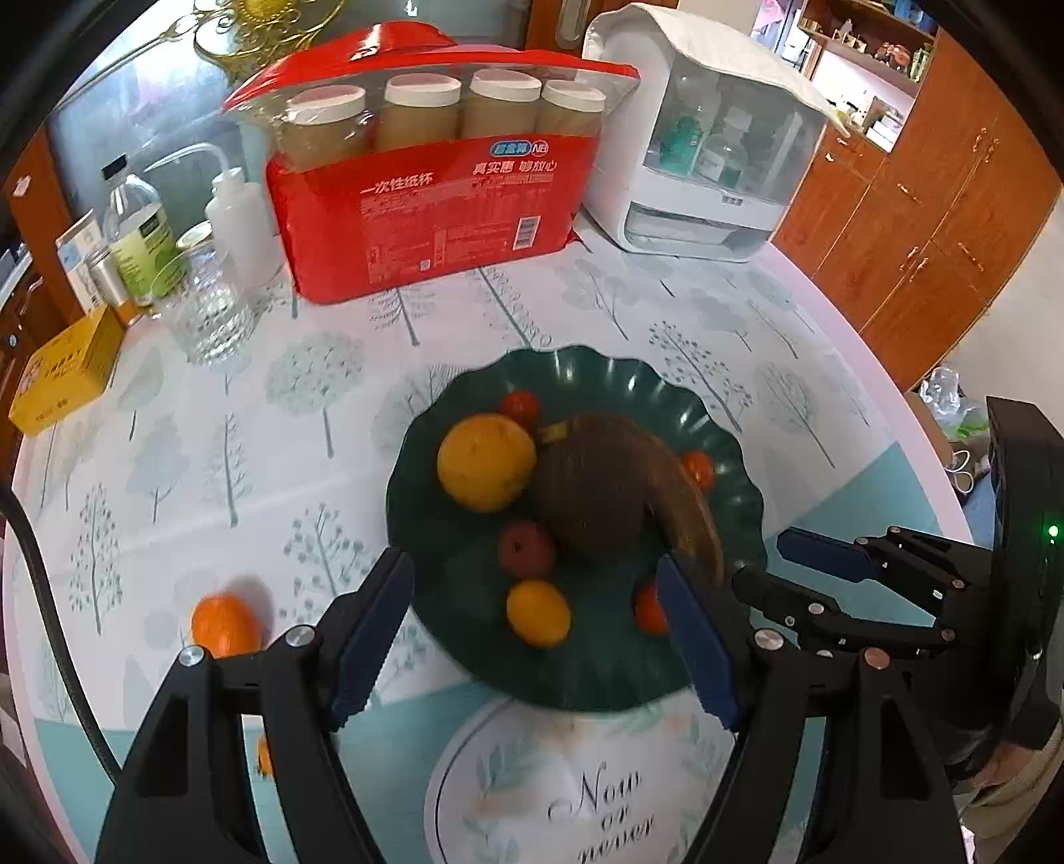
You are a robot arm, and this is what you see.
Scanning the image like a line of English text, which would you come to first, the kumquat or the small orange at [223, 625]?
the small orange
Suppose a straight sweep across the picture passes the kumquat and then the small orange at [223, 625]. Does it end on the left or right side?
left
